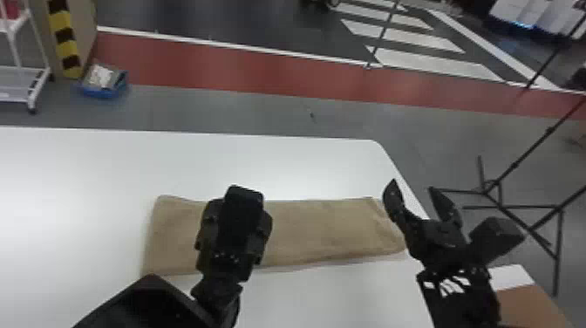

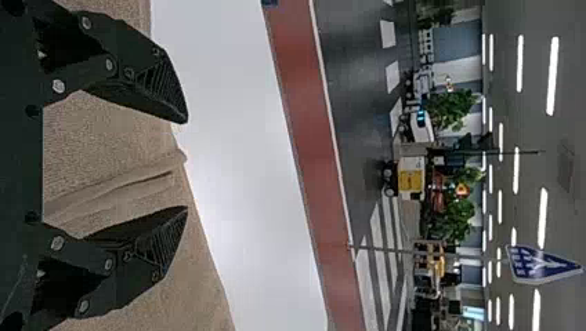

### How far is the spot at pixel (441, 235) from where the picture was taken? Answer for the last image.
Approx. 9.46m

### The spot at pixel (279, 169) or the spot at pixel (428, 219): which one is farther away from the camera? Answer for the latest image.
The spot at pixel (428, 219)

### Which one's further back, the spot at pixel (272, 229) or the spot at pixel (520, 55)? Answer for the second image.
The spot at pixel (520, 55)

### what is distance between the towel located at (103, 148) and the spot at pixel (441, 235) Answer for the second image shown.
Approx. 10.66m

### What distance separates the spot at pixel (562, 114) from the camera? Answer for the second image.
Approx. 4.57m

